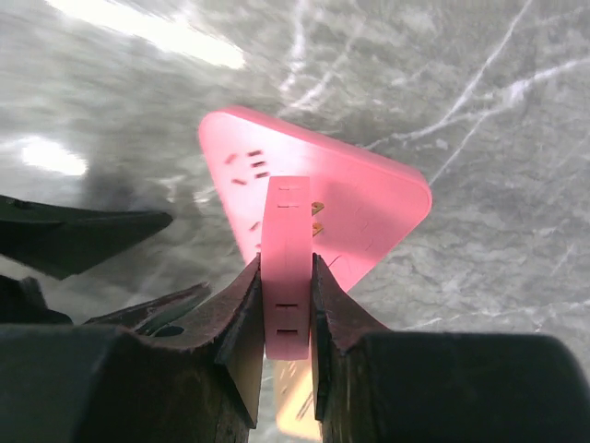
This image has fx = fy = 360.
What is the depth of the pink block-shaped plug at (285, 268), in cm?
11.3
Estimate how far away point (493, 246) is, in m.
0.264
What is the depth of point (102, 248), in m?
0.220
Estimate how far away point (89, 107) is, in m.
0.221
